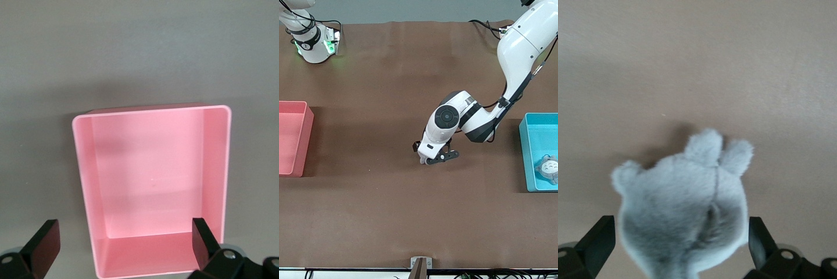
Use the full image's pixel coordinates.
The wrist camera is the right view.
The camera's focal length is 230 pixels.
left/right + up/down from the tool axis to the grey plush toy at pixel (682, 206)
0.2 centimeters to the right, 2.5 centimeters up

